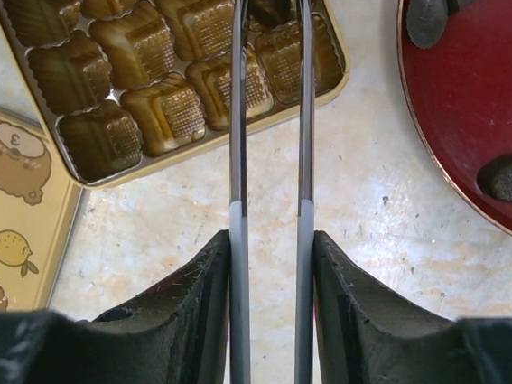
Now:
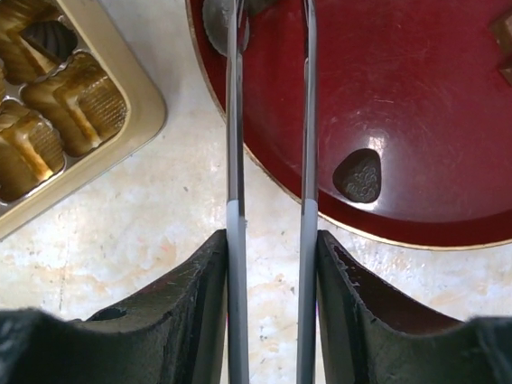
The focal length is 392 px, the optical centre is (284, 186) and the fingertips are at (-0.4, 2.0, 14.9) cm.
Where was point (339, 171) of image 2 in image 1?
[489, 168]
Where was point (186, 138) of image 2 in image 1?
[352, 112]
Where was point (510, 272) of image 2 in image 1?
out of view
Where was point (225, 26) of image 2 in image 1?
[425, 19]
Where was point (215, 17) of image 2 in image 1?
[419, 9]
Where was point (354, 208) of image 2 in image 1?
[496, 203]
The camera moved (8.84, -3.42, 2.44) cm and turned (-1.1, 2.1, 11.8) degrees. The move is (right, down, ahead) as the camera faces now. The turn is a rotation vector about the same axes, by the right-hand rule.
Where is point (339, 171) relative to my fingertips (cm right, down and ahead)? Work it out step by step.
Same point in image 1: (489, 168)
Lens distortion: small
Without the rotation = (489, 168) rotated by (1.1, -2.1, -11.8) degrees = (463, 121)
Disparity in x = 463 - 339 = 124 px
Pixels from centre = 463 - 284 = 179 px
Depth = (focal length * move right - pixels from centre * move ahead) / disparity = (392 * 8.84 - 179 * 2.44) / 124 = (3465.28 - 436.76) / 124 = 3028.52 / 124 = 24.4 cm
Right of the camera = (x - centre x) * depth / focal length = (339 - 284) * 24.4 / 392 = 3.4 cm
Down from the camera = (y - centre y) * depth / focal length = (171 - 186) * 24.4 / 392 = -0.9 cm
Offset = (right, down, depth) - fingertips = (3.4, -0.9, 24.4) - (-0.4, 2.0, 14.9) = (3.8, -2.9, 9.5) cm
Would closing now pinch that exact spot? no
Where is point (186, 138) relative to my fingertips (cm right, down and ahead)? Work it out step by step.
Same point in image 1: (352, 112)
Lens distortion: small
Without the rotation = (352, 112) rotated by (1.1, -2.1, -11.8) degrees = (320, 94)
Disparity in x = 320 - 186 = 134 px
Pixels from centre = 320 - 284 = 36 px
Depth = (focal length * move right - pixels from centre * move ahead) / disparity = (392 * 8.84 - 36 * 2.44) / 134 = (3465.28 - 87.84) / 134 = 3377.44 / 134 = 25.2 cm
Right of the camera = (x - centre x) * depth / focal length = (186 - 284) * 25.2 / 392 = -6.3 cm
Down from the camera = (y - centre y) * depth / focal length = (138 - 186) * 25.2 / 392 = -3.1 cm
Offset = (right, down, depth) - fingertips = (-6.3, -3.1, 25.2) - (-0.4, 2.0, 14.9) = (-5.9, -5.1, 10.3) cm
Would closing now pinch that exact spot? no
